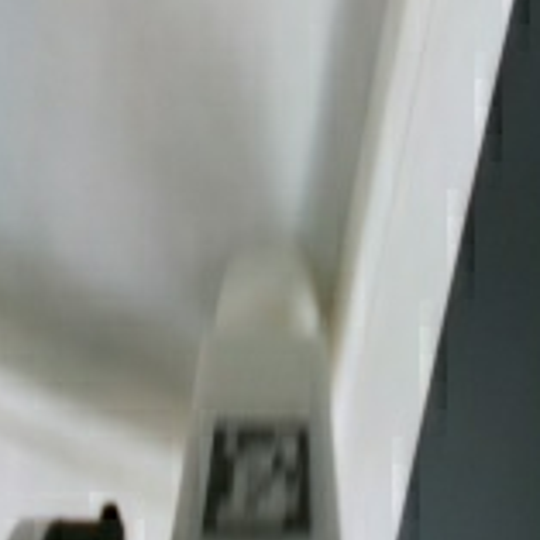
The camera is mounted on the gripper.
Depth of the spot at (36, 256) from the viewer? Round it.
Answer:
about 17 cm
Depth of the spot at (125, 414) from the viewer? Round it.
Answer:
about 15 cm
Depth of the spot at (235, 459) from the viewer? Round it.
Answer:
about 11 cm
